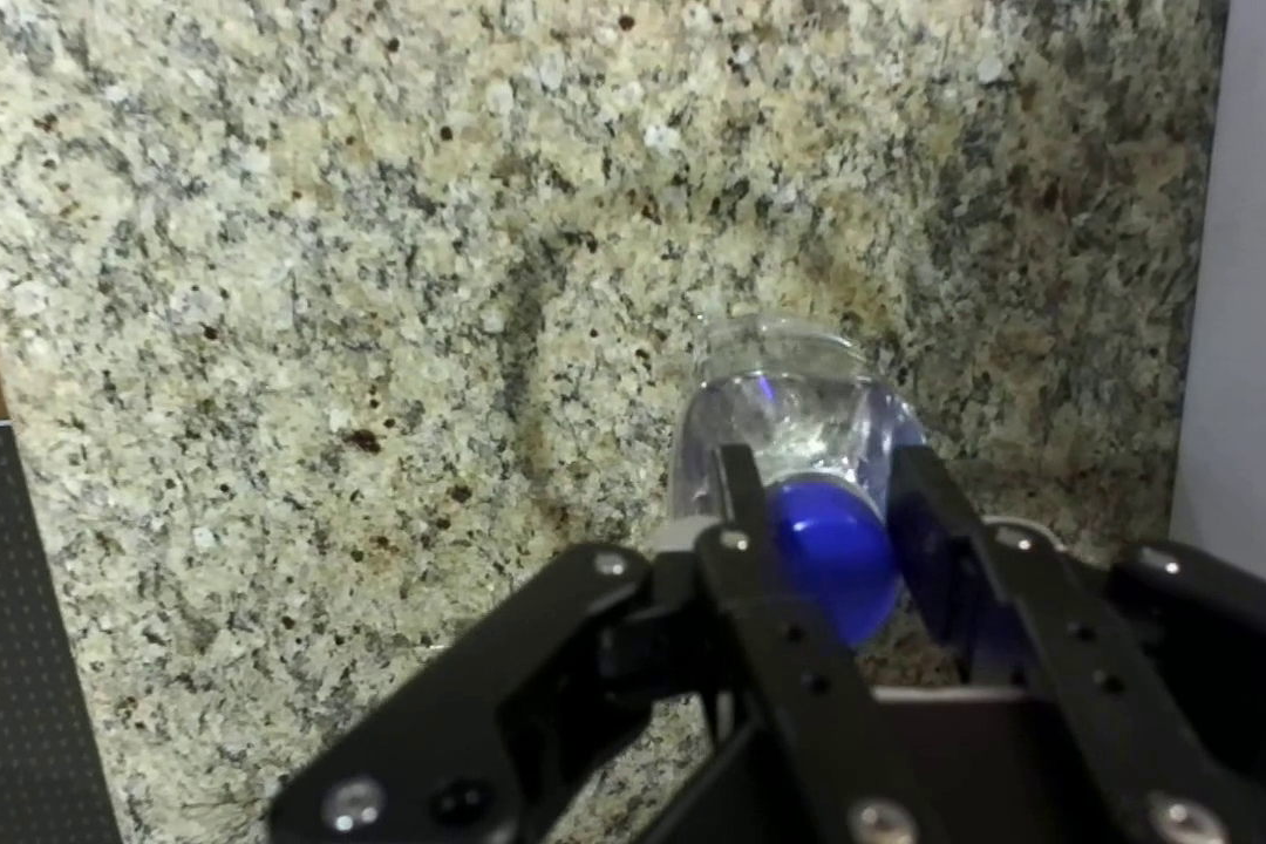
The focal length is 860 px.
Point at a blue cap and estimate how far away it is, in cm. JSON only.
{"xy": [838, 560], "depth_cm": 15.6}
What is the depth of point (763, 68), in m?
0.306
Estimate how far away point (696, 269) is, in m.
0.323
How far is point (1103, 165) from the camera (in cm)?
32.4
